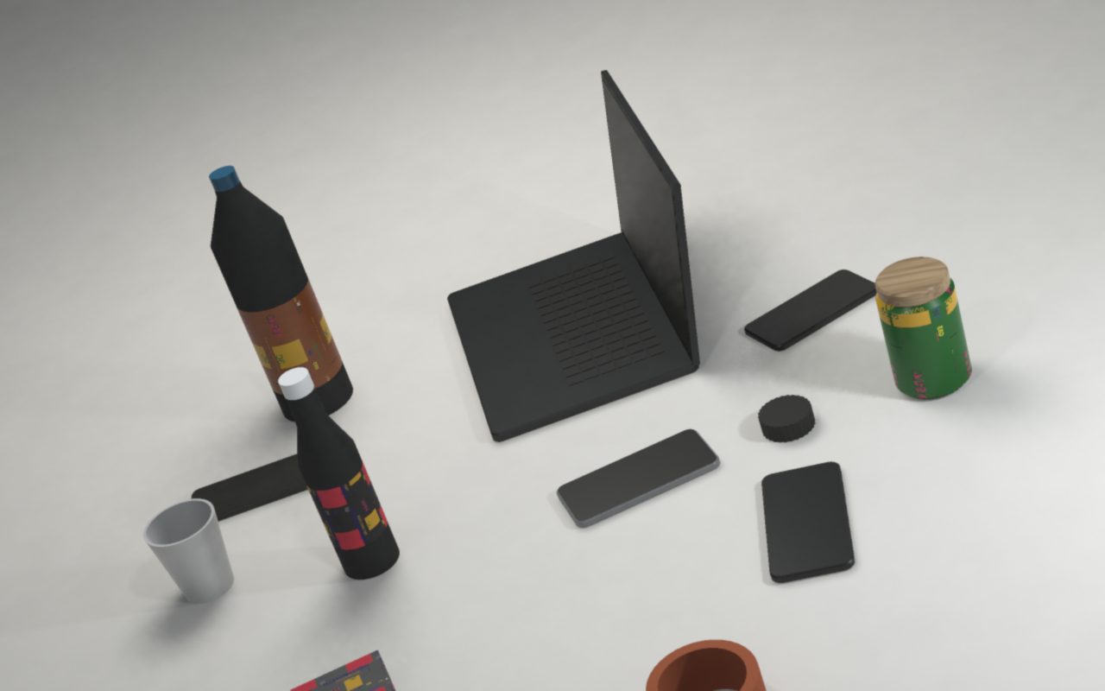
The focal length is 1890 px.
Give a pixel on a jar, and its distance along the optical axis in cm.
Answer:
(923, 327), 183.5 cm

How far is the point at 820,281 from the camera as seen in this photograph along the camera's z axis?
2.119 meters

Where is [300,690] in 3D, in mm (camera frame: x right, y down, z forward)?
(-231, 317, 1737)

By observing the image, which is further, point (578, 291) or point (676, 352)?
point (578, 291)

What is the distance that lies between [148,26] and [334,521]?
6.594ft

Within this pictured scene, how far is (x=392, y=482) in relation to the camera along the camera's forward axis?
2.039 meters

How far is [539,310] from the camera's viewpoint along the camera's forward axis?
223.6cm

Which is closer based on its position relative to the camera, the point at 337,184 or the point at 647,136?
the point at 647,136

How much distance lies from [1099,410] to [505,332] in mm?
719

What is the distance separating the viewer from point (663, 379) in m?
2.045

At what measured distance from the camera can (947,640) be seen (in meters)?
1.590

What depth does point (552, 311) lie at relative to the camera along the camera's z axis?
2.226m

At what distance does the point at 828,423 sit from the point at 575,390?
0.303m

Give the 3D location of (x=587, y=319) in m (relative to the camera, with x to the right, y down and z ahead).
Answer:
(0.040, -0.030, 2.187)

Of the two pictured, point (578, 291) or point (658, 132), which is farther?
point (658, 132)

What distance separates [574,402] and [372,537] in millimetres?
292

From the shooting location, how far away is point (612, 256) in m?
2.295

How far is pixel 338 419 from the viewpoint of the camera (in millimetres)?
2183
